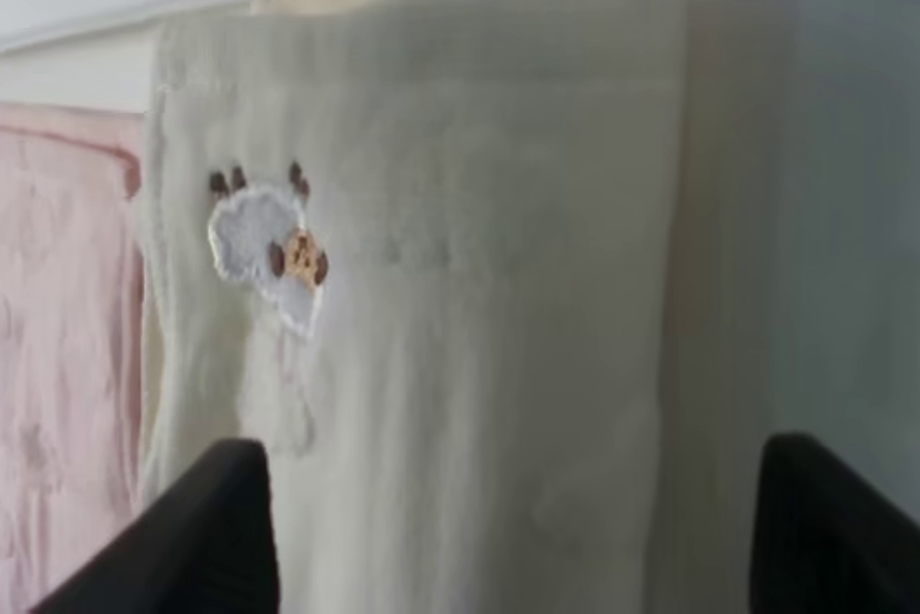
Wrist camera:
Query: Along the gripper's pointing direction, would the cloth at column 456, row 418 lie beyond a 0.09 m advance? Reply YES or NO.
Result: NO
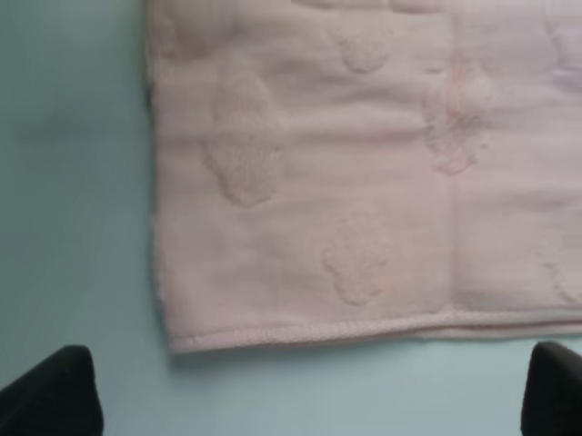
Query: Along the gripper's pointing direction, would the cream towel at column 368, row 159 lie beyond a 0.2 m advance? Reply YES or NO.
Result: NO
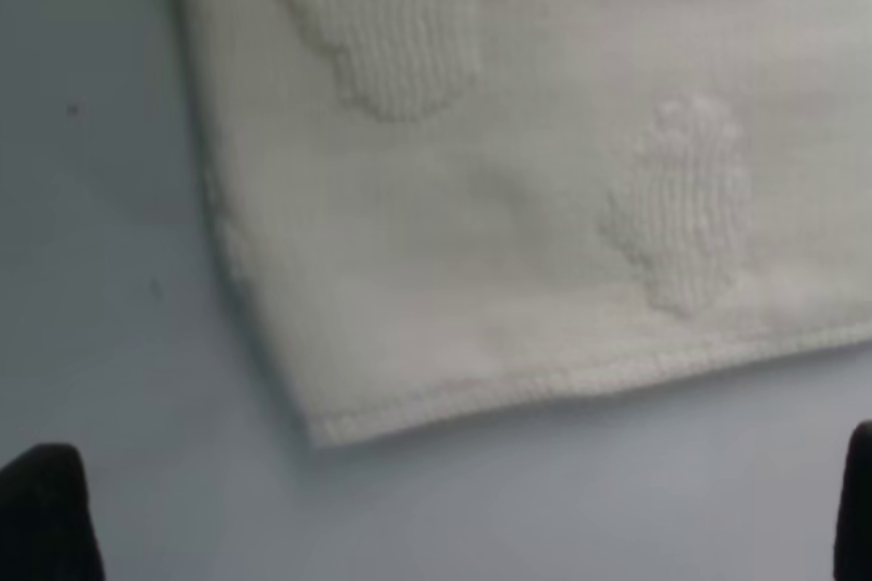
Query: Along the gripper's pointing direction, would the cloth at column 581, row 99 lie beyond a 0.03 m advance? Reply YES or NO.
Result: YES
